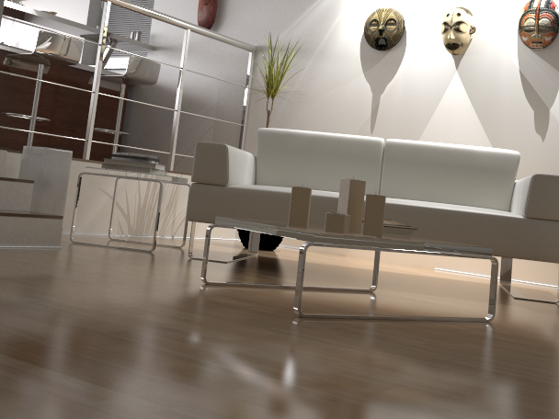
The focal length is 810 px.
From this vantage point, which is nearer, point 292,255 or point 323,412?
point 323,412

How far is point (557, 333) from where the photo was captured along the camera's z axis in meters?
2.73

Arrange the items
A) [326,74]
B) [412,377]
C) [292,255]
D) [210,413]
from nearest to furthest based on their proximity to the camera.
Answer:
[210,413] < [412,377] < [292,255] < [326,74]

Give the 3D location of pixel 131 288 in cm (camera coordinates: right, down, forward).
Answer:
(-48, 25, 268)

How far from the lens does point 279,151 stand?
14.8 feet

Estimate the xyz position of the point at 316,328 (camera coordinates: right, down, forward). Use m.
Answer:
(0.10, 0.32, 2.27)

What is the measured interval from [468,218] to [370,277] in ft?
2.06

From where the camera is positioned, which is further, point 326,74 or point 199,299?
point 326,74

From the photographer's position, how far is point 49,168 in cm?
431

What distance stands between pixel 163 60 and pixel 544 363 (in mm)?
5188

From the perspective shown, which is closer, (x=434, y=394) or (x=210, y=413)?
(x=210, y=413)

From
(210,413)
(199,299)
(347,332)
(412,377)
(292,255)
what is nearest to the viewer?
(210,413)

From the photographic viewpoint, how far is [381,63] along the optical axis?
553cm

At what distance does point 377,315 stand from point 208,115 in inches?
160

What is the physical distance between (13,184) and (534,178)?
2.46 meters

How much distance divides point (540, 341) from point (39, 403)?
1686 mm

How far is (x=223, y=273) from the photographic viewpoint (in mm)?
3525

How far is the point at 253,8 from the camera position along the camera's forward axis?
20.4 feet

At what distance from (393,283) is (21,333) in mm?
2413

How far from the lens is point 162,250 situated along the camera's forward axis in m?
4.42

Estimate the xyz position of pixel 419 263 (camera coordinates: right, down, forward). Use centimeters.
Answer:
(91, 34, 531)

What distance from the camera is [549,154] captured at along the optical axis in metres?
4.84

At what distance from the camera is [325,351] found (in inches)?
76.4
